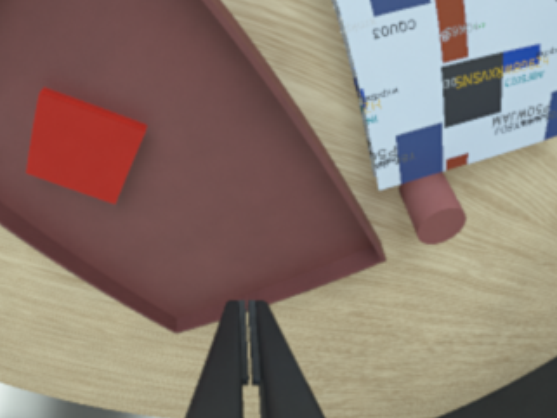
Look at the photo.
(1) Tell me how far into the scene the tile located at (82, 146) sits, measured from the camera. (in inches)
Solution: I'd say 6.9 in.
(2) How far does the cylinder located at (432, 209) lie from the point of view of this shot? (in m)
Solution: Close to 0.199 m.
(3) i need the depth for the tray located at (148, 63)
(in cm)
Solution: Roughly 15.4 cm from the viewpoint.
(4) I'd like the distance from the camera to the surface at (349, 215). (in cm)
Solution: 24.3 cm, roughly.
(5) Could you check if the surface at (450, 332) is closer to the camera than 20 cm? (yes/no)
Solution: no
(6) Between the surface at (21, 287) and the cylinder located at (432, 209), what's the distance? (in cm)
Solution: Somewhere around 33.7 cm.
